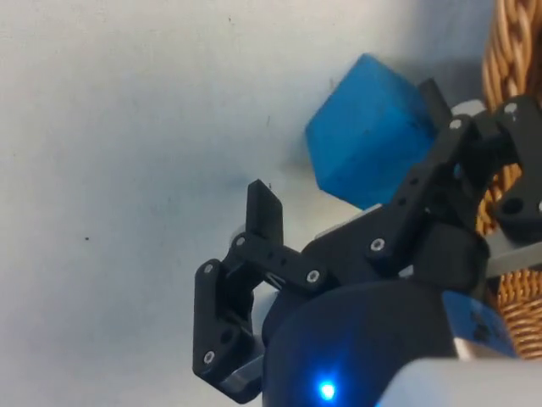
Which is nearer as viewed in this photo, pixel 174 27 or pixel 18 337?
pixel 174 27

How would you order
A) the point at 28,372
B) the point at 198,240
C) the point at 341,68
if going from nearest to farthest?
1. the point at 341,68
2. the point at 198,240
3. the point at 28,372

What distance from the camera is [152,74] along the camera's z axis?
0.806 feet

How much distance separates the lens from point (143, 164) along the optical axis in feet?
0.91

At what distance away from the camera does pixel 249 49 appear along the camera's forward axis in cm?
24.1

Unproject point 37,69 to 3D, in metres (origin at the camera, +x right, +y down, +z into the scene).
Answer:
(-0.108, -0.066, 0.240)

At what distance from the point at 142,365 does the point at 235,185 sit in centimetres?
18.8

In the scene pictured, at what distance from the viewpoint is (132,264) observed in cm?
32.8

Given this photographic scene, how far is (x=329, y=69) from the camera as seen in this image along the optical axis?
0.25m

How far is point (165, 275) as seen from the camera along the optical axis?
13.21 inches

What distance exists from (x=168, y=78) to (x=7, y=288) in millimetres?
185

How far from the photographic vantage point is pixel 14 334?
36.3cm

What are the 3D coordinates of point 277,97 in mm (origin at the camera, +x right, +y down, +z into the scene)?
(2, -58, 258)

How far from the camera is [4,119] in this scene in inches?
10.03

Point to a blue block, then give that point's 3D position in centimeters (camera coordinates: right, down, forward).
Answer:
[369,140], at (4.0, -3.0, 21.4)

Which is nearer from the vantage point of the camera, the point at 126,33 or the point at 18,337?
the point at 126,33

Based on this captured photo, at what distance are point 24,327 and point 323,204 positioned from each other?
225 mm

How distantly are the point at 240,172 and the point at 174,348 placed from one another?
0.553ft
